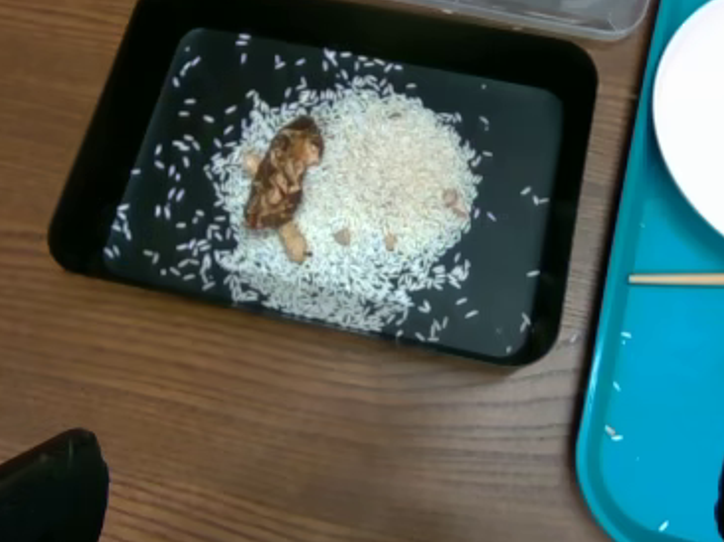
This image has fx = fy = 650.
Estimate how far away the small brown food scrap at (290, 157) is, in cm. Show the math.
Real span ≈ 7.0 cm
Opposite edges: (260, 227), (309, 117)
Apparent span = sqrt((309 - 260)^2 + (227 - 117)^2) = 120 px
Distance from the camera = focal length * real span / apparent span = 650 * 7.0 / 120 = 37.9 cm
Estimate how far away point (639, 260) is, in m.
0.36
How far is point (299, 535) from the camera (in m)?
0.33
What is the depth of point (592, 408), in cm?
33.0
